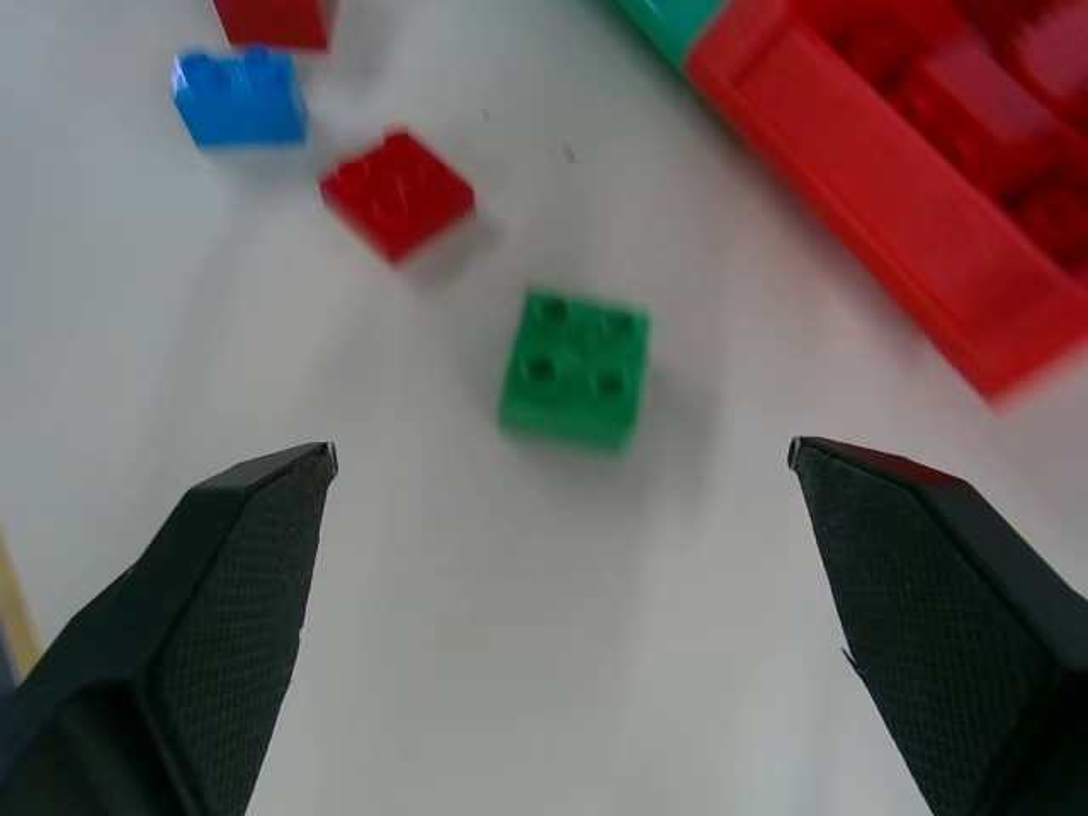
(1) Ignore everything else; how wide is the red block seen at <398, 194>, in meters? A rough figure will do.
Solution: ~0.03 meters
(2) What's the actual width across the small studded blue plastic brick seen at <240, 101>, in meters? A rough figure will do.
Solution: ~0.03 meters
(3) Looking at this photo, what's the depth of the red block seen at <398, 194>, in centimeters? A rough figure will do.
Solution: ~18 centimeters
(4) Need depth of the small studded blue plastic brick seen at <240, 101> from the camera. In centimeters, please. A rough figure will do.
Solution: ~18 centimeters
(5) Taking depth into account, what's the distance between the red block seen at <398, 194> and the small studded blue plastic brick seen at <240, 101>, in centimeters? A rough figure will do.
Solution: ~5 centimeters
